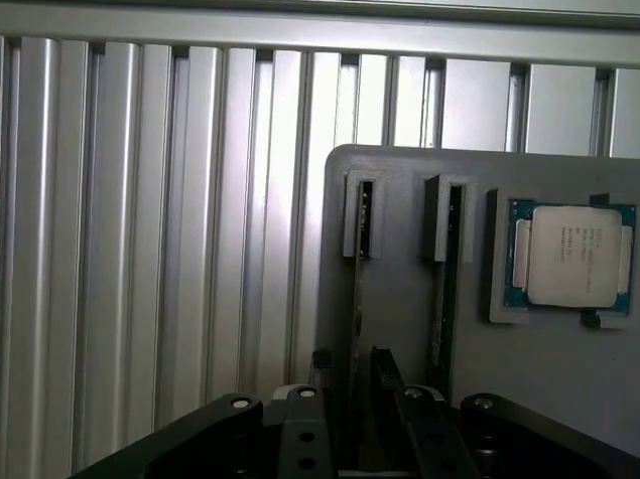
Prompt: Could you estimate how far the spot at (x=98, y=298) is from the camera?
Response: It's roughly 18.9 cm from the lens.

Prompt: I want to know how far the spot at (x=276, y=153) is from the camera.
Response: Around 18.7 cm.

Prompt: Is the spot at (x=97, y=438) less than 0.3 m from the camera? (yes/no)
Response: yes

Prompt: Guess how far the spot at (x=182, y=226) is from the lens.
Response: The depth is 18.7 cm.

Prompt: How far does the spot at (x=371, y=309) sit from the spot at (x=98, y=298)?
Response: Roughly 13.0 cm.

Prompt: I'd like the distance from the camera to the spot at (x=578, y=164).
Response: The spot at (x=578, y=164) sits about 17.8 cm away.

